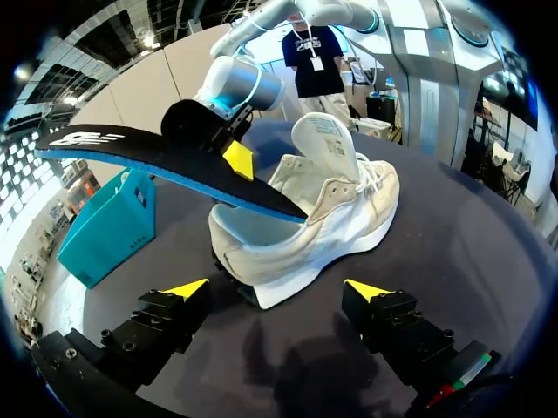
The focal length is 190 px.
Query: Is point (251, 184) farther from the camera than point (305, 131), or is it the other way around? Tell me briefly.
Result: Between point (305, 131) and point (251, 184), the one that lies farther from the camera is point (305, 131).
Query: Could you estimate how far point (144, 205) is from the camera? Round it. Tell me briefly.
Result: The camera sees point (144, 205) at a depth of 0.38 m.
Query: Is point (285, 300) farther from the camera than point (312, 245)?
Result: Yes.
Query: What's the depth of point (222, 67) in this frame? Round it. Tell me briefly.
Result: In camera coordinates, point (222, 67) has a depth of 0.27 m.
Query: 0.6 m: is point (336, 104) farther than that from the camera?
Result: Yes.
Query: how far away is point (336, 104) from point (144, 205)
Round it. Tell me briefly.
Result: The 3D distance between point (144, 205) and point (336, 104) comes to 1.48 m.
